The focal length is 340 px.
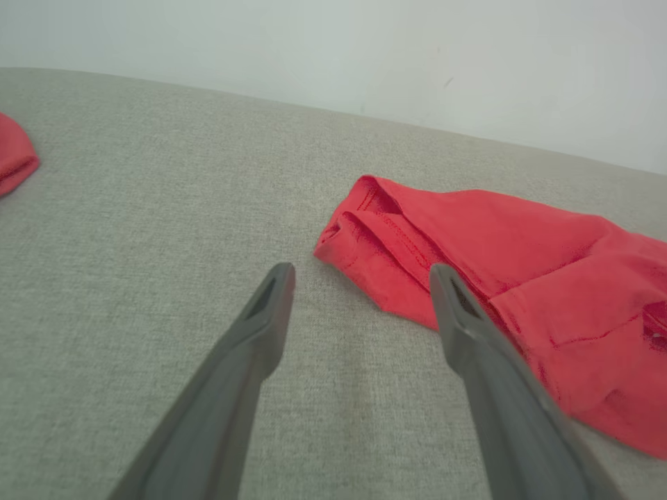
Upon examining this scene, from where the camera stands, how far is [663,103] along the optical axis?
550mm

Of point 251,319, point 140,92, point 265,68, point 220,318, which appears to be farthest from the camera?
point 265,68

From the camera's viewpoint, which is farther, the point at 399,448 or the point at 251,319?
the point at 399,448

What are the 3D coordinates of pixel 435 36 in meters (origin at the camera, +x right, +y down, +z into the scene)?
(0.146, -0.303, 0.477)

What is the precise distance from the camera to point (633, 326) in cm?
15.9

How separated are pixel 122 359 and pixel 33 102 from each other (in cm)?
26.5

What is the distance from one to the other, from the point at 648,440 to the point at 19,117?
0.462 metres

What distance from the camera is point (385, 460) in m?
0.140

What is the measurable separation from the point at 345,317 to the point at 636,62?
665mm

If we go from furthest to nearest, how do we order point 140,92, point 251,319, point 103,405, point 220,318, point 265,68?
point 265,68 → point 140,92 → point 220,318 → point 103,405 → point 251,319

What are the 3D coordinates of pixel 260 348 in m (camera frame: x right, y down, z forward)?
(-0.017, 0.023, 0.078)

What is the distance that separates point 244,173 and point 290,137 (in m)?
0.073

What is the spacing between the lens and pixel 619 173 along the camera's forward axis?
395 mm

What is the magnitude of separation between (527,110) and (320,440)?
2.023 ft

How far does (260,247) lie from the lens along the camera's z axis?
202 millimetres

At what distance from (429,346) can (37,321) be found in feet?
0.623

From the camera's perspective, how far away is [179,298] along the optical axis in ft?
0.567

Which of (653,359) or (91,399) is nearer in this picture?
(91,399)

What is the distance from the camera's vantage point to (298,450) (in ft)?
0.453

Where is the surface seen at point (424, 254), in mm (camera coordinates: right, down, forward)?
(56, 3, 202)

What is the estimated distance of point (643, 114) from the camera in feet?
1.849

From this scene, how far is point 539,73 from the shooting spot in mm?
515

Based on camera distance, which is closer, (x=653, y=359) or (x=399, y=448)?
(x=399, y=448)
